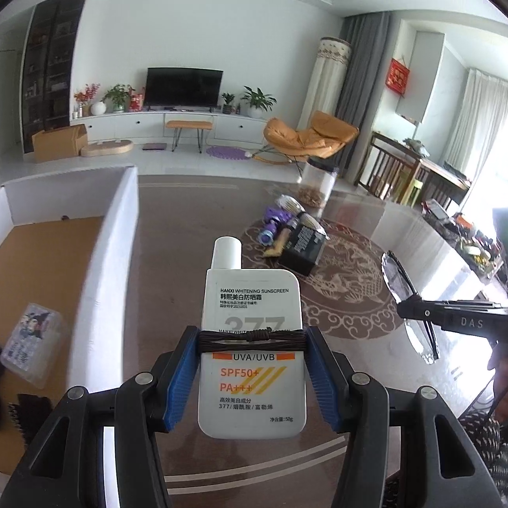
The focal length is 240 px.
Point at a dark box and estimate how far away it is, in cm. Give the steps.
Position in the image: (300, 255)
Endpoints: (287, 242), (319, 258)
Span in pixels = sqrt((319 - 287)^2 + (258 - 242)^2) = 36 px
Physical span ≈ 5.7 cm
Distance = focal length * physical span / span in pixels = 240 * 5.7 / 36 = 38.0 cm
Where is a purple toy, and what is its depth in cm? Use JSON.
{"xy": [276, 216], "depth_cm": 47.5}
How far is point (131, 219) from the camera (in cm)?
35.8
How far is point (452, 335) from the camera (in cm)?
34.5
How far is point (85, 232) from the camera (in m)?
0.356
